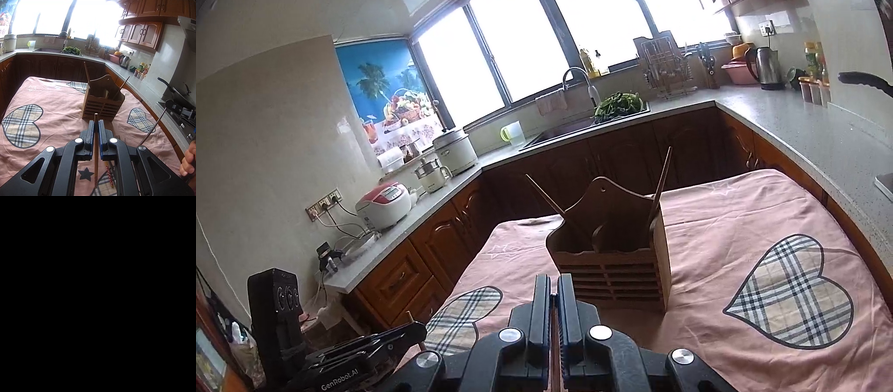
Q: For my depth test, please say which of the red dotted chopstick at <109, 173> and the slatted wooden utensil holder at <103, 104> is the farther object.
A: the slatted wooden utensil holder
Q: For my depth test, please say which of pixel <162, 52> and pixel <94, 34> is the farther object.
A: pixel <94, 34>
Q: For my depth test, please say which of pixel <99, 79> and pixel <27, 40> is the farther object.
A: pixel <27, 40>
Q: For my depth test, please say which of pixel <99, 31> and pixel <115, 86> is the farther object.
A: pixel <99, 31>
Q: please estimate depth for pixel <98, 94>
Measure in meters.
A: 0.39 m
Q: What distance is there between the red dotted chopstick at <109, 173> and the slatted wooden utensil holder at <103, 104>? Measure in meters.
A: 0.25 m
